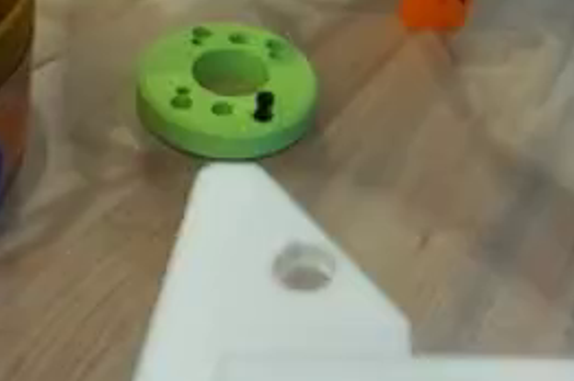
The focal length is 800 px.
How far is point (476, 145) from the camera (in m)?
0.427
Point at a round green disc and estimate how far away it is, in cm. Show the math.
Pixel: (228, 84)
Opposite edges: (139, 91), (316, 91)
Size in pixels = 316 − 139 = 177 px
Physical size ≈ 8.4 cm
Distance from the camera = focal length × physical size ÷ size in pixels = 800 × 8.4 ÷ 177 = 38.0 cm
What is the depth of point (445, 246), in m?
0.366
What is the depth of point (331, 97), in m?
0.431
